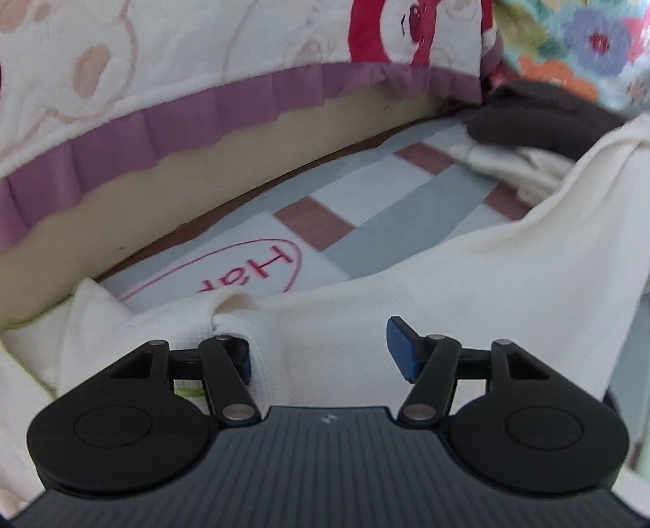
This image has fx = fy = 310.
Measured from the camera, the point at <316, 381> is 6.9 inches away.
The distance from the camera to the point at <439, 36> is 13.3 inches.
Between the point at <129, 107> and the point at <463, 198>, the one closer to the camera is the point at <129, 107>.
In the real scene, the point at <185, 159> and the point at <316, 381> are separated by 7.9 inches, point to point.
The distance from the camera to the point at <185, 159> comes out to 9.1 inches.
